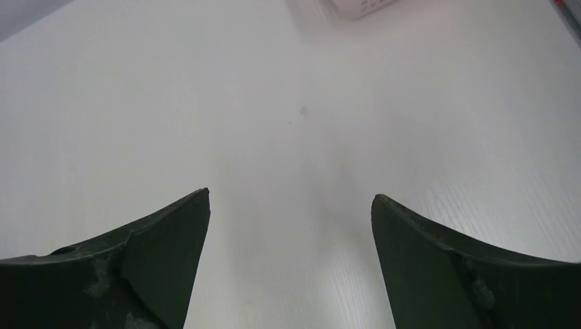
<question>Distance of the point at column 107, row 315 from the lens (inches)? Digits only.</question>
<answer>2.8</answer>
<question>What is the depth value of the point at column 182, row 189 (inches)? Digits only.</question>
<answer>14.3</answer>
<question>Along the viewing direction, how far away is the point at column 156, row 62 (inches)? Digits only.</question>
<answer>16.4</answer>
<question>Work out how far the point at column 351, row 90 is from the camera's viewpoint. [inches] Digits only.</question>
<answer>12.7</answer>
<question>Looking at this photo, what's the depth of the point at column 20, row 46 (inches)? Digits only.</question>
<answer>20.9</answer>
